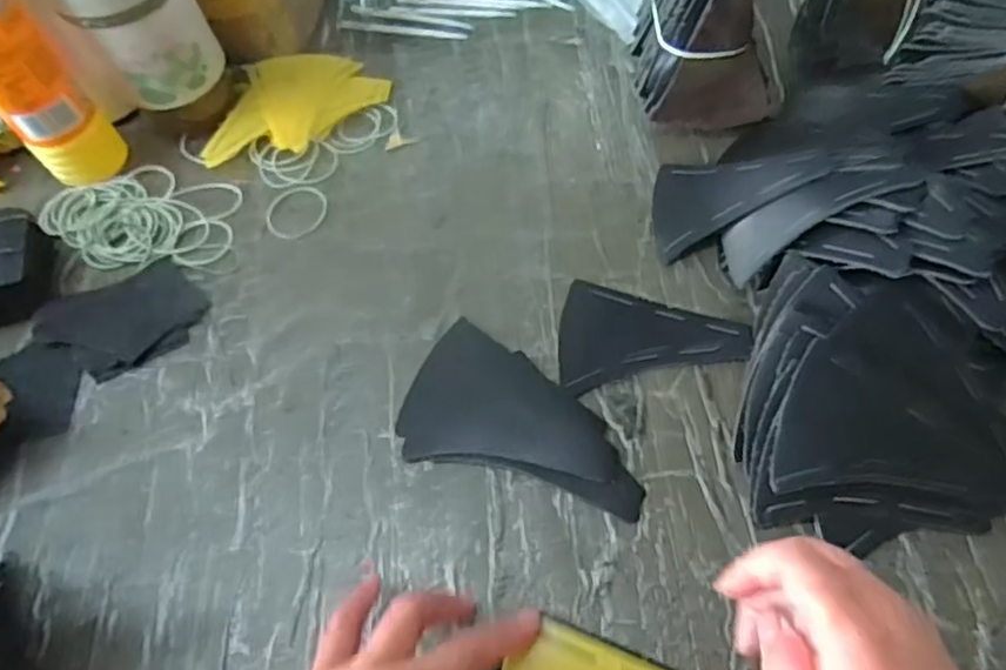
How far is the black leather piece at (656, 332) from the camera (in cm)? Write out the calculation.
Endpoints: (561, 311), (745, 359)
Physical size ≈ 12.2 cm
Size in the image = √((745 - 561)² + (359 - 311)²) = 190 px
Focal length ≈ 720 px
Distance = focal length · physical size / size in the image = 720 · 12.2 / 190 = 46.2 cm
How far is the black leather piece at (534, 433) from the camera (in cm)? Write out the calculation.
Endpoints: (394, 426), (645, 495)
Physical size ≈ 15.8 cm
Size in the image = √((645 - 394)² + (495 - 426)²) = 260 px
Distance = focal length · physical size / size in the image = 720 · 15.8 / 260 = 43.8 cm
